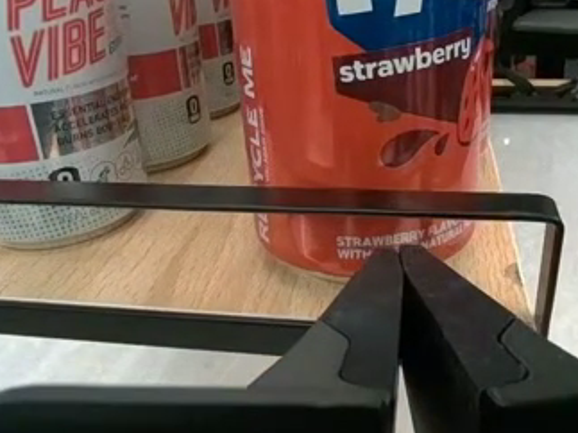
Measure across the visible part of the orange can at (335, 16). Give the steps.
True span ~ 6.0 cm
Edges: (233, 16), (491, 16)
Apparent span = 491 - 233 = 258 px
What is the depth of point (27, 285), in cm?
16.1
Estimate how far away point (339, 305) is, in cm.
7.9
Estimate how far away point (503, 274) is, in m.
0.155
